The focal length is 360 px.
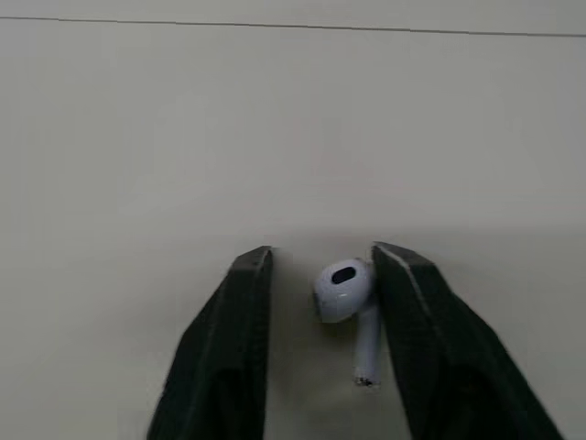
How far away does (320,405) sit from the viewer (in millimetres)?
87

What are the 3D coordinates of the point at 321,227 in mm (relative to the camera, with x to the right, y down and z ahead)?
(8, 2, 105)

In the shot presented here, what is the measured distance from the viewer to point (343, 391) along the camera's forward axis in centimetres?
8.9

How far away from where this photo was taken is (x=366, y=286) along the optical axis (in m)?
0.087

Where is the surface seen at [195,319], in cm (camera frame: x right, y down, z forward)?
(-1.9, 1.9, 6.9)

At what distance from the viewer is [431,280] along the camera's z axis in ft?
0.229

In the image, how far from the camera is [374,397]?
0.292 ft

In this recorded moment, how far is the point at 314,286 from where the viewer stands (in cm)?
9.1

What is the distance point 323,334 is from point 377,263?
23mm

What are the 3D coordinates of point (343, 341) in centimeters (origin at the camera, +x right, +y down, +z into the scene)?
(1.3, 3.1, 9.3)

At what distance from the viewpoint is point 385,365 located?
0.088 m

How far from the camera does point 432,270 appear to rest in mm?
72

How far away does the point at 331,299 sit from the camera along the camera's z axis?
8.6 cm

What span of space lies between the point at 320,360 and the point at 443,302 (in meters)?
0.039

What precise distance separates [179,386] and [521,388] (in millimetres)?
57
